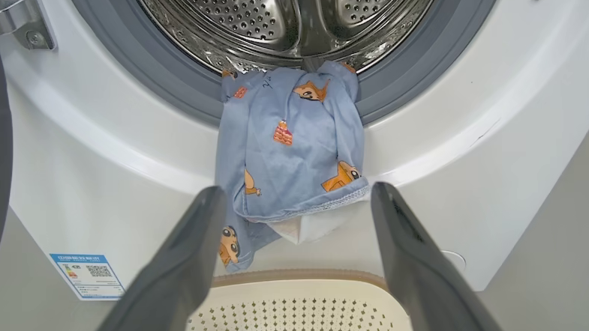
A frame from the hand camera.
The camera is separated from point (115, 37) by 27 cm.
The depth of point (346, 256) is 45 cm.
Given point (117, 22) and point (220, 129), the farther one from the lens is point (220, 129).
When point (168, 182) and point (4, 41) are compared by camera distance, the farther is point (168, 182).
In camera coordinates, point (330, 16) has a depth of 59 cm.
Point (117, 22) and point (4, 41) sit about 8 cm from each other.
